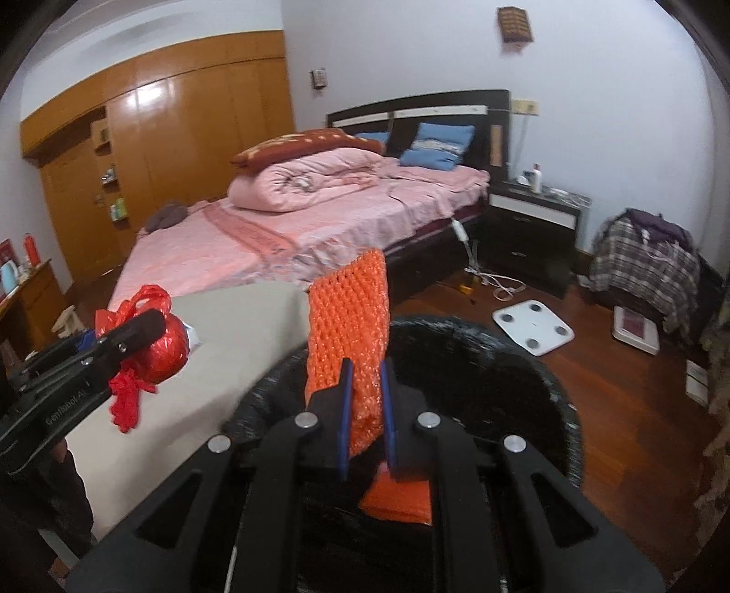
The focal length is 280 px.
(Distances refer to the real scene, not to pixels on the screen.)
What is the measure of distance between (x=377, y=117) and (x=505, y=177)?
1.204 meters

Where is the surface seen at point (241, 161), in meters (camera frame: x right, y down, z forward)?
(-0.578, -0.637, 1.091)

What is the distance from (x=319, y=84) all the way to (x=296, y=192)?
82.07 inches

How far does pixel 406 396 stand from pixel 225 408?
27.4cm

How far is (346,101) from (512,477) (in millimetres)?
2875

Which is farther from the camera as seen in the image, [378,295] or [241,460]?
[378,295]

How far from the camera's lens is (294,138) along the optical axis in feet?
3.669

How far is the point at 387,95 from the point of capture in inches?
71.23

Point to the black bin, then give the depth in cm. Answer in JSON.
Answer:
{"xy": [524, 364], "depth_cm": 26.3}

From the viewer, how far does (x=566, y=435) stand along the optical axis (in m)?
0.182

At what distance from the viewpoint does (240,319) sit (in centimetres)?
42.8

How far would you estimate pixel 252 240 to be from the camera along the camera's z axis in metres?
0.934

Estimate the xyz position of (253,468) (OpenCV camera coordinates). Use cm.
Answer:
(-3.2, 4.8, 6.4)

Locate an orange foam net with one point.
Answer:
[348, 329]

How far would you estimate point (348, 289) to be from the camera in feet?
0.575

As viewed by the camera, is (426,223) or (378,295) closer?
(378,295)

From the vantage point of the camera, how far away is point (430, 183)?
52.73 inches

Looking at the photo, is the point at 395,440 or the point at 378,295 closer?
the point at 395,440

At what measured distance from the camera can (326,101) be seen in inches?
92.99
